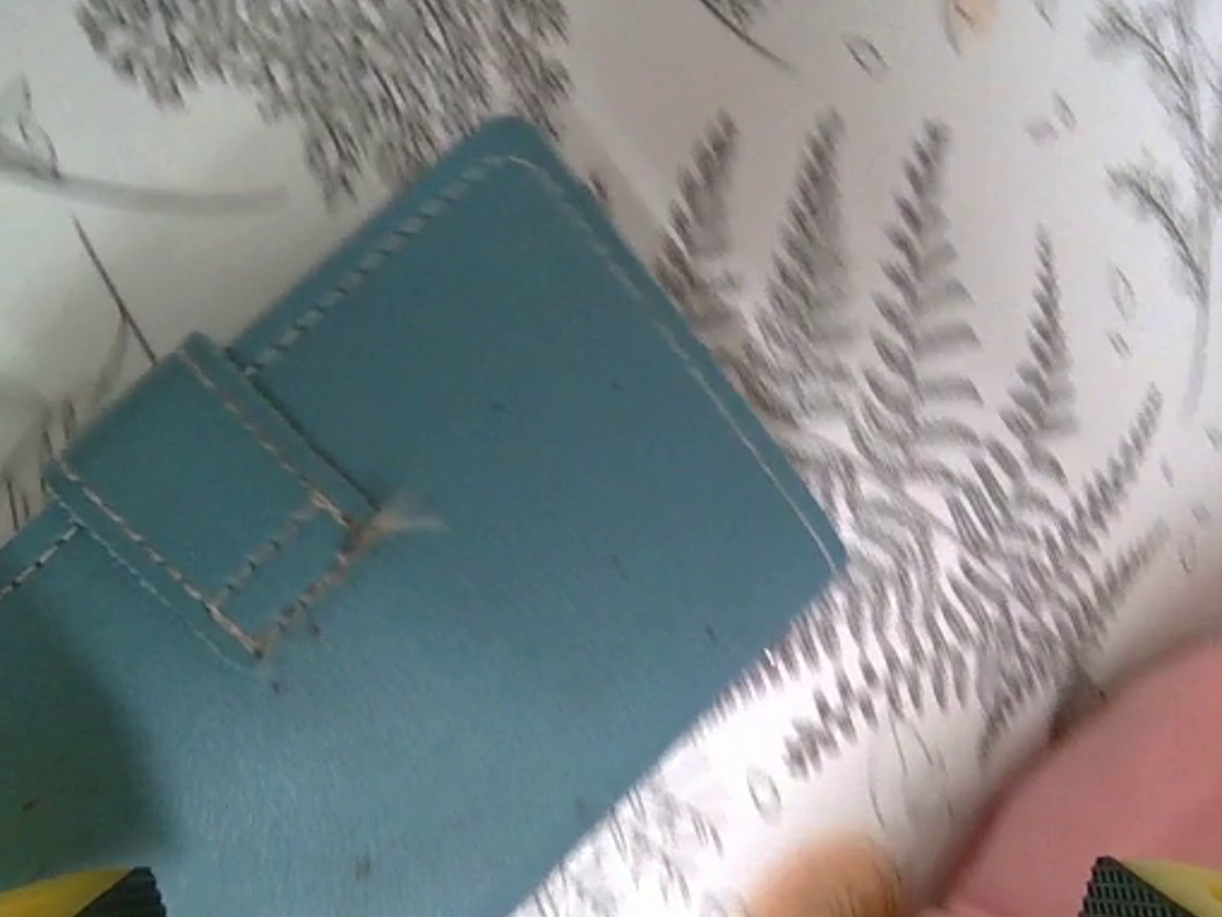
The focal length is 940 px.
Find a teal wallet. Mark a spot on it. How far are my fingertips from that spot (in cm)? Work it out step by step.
Where the fingertips would meet: pixel (624, 907), depth ≈ 9.4 cm
Teal wallet: pixel (358, 685), depth ≈ 11.3 cm
Ahead = object depth - fingertip depth = 11.3 - 9.4 = 1.9 cm
Right of the fingertips ≈ -3.2 cm
Down from the fingertips ≈ -2.0 cm
Total distance = √(ahead² + right² + down²) = √(1.9² + (-3.2)² + (-2.0)²) = 4.2 cm
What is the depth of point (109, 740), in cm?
10.5
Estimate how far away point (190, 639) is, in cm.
10.6
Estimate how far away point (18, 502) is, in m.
0.10
